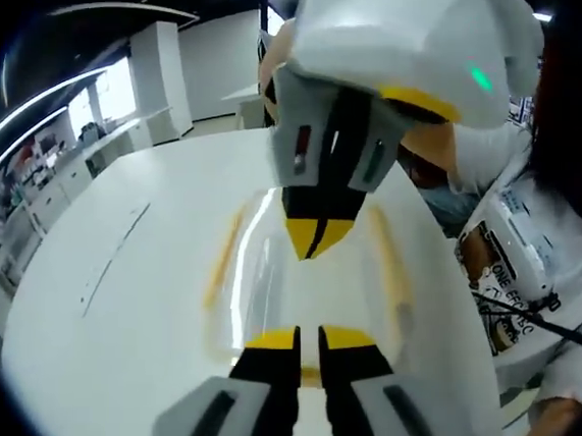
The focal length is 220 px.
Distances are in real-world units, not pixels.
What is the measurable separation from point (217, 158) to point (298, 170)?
480 millimetres

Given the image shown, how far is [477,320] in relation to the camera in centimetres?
15.2

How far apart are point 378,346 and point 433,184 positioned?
2.352ft

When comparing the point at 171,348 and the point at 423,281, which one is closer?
the point at 171,348

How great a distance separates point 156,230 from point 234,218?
0.497ft

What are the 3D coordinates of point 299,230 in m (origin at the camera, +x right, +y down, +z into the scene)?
(0.005, 0.008, 0.138)

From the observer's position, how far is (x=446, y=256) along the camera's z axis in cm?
23.0

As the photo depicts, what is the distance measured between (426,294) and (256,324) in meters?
0.188

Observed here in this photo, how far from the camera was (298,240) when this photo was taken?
0.474 feet

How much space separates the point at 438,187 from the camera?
0.656 m

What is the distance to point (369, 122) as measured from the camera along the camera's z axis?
0.102 meters

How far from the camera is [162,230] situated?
0.323 m

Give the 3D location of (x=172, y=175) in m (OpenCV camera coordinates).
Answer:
(-0.307, -0.111, 0.489)

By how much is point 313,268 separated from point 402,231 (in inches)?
5.49

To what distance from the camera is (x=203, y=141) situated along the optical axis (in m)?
0.688

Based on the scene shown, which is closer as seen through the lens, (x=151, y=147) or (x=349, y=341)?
(x=349, y=341)

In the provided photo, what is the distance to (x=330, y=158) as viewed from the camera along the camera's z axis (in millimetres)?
115

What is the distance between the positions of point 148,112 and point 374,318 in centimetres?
469.2

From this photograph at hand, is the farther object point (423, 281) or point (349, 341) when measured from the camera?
point (423, 281)

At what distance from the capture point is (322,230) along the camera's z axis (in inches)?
5.55

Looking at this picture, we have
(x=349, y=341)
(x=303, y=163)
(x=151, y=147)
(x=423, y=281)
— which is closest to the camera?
(x=349, y=341)

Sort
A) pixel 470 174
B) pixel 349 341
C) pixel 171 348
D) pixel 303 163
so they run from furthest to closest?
pixel 470 174 > pixel 171 348 > pixel 303 163 > pixel 349 341

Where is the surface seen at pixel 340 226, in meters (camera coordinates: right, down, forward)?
(0.033, 0.006, 0.141)
